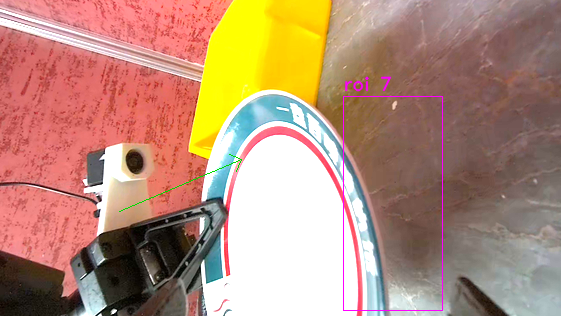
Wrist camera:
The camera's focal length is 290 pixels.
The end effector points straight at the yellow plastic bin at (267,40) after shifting 4.6 cm left and 3.1 cm up.
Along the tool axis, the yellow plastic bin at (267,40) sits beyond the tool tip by 26.7 cm.
